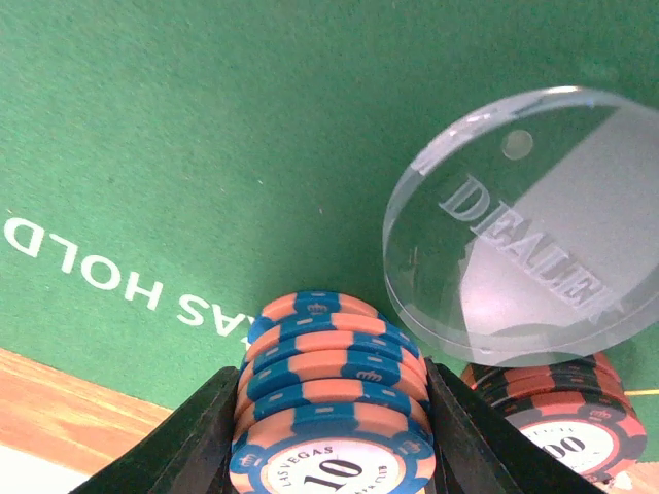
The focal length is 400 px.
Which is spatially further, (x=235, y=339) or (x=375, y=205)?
(x=235, y=339)

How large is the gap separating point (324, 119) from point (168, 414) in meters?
0.114

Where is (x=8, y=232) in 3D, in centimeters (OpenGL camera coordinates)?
(-7.6, 0.4, -9.4)

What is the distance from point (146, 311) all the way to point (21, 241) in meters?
0.033

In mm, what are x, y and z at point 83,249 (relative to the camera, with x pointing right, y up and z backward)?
(-59, 0, -96)

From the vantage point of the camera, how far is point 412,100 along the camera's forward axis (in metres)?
0.070

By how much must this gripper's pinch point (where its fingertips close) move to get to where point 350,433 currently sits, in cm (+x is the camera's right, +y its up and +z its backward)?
(0.3, 0.1, 2.7)

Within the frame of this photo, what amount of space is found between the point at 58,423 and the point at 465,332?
149mm

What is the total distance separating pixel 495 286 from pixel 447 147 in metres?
0.033

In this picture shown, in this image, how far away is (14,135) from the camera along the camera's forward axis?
80 mm

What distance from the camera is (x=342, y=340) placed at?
3.13 inches

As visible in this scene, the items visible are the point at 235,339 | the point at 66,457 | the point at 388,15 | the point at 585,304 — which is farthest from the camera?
the point at 66,457

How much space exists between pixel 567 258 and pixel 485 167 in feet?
0.089

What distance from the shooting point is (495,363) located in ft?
0.308

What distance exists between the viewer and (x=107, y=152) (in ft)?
0.265

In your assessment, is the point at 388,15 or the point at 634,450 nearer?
the point at 388,15

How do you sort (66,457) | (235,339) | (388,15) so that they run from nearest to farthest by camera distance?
(388,15)
(235,339)
(66,457)

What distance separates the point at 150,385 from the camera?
124mm

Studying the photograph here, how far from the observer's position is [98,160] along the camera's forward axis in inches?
3.23

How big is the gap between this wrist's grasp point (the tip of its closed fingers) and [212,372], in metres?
0.042

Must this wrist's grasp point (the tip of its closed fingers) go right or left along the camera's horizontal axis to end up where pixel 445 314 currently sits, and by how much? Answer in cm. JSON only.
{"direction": "right", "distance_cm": 2.5}

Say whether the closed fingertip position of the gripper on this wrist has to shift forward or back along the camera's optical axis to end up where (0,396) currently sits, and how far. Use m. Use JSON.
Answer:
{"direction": "forward", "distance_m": 0.044}

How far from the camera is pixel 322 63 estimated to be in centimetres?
6.8

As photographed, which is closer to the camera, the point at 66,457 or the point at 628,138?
the point at 628,138

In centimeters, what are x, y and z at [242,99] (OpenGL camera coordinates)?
(-1.6, 2.7, -7.3)

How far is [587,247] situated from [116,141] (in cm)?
9.5

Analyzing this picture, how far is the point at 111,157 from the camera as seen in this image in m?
0.081
